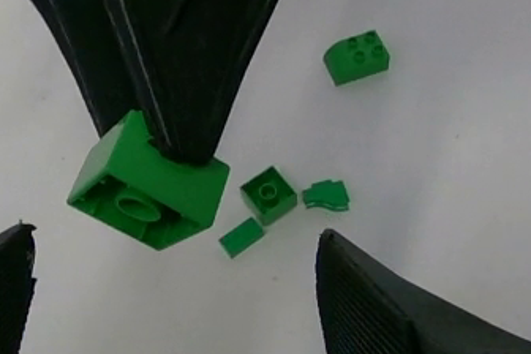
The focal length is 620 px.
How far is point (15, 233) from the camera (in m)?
0.14
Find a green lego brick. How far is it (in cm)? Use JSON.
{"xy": [354, 59], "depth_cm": 51.9}
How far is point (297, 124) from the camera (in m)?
0.52
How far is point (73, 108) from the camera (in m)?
0.57
